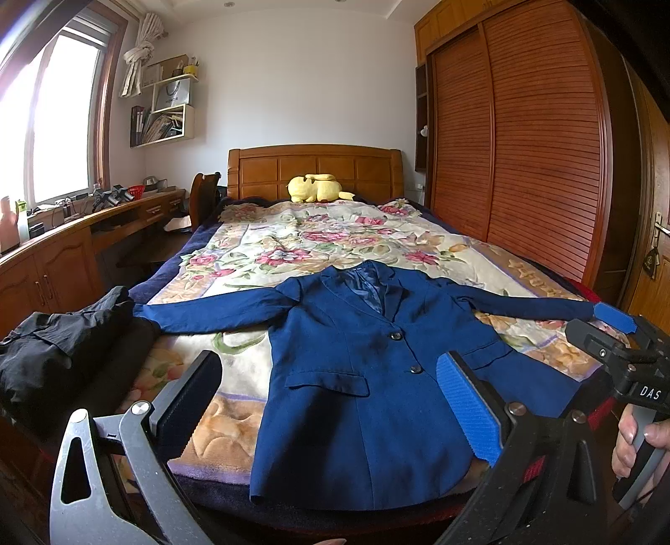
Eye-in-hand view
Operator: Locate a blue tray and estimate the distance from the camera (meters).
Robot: blue tray not found
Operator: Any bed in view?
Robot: yes
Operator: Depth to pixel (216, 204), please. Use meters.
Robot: 1.587 metres
